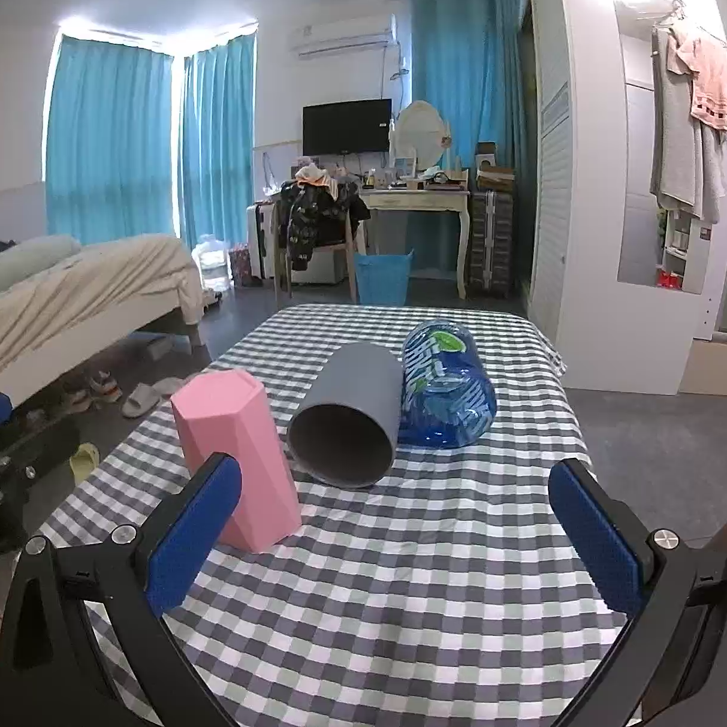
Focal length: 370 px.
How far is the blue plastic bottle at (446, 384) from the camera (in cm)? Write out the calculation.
Real size ≈ 6.4 cm
Opposite edges: (403, 382), (492, 387)
Size in the image = √((492 − 403)² + (387 − 382)²) = 89 px
Depth = focal length × real size / size in the image = 370 × 6.4 / 89 = 26.6 cm
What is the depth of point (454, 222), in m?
2.498
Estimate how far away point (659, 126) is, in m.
0.833
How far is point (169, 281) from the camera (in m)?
1.415
